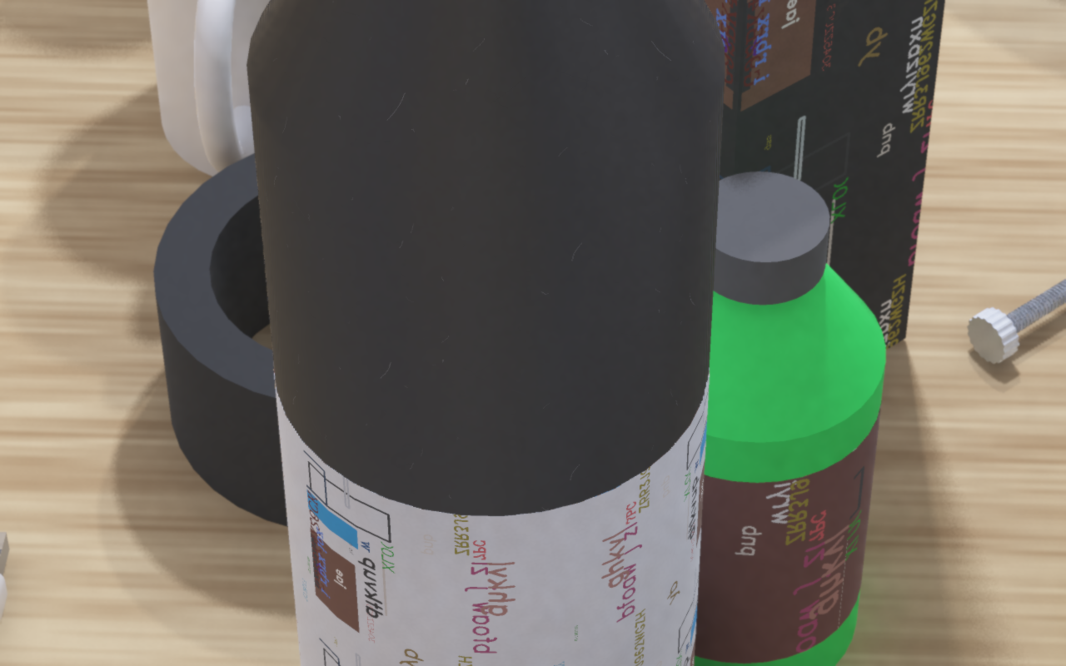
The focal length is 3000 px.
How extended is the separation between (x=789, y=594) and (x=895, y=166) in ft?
0.415

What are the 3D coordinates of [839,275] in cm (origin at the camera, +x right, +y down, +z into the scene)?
(8.1, -1.5, 78.9)

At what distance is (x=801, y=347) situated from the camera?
2.206 ft

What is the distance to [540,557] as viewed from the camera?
58.5 centimetres

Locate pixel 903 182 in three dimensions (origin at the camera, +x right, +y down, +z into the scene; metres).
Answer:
(0.096, -0.039, 0.783)

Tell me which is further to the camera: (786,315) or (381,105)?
(786,315)

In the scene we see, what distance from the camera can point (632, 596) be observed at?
0.608 metres

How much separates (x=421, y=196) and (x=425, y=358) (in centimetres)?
3.8

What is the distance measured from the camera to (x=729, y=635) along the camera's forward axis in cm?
72.2

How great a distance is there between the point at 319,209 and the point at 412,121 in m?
0.028

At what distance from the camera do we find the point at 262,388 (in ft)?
2.461

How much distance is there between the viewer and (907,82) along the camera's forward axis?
0.757 metres

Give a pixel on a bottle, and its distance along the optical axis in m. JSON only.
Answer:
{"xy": [784, 434], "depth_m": 0.675}

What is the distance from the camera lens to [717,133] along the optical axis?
0.551m

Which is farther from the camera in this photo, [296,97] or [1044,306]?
[1044,306]

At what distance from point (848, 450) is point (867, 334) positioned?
27 mm

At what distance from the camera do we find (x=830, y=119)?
2.442 feet
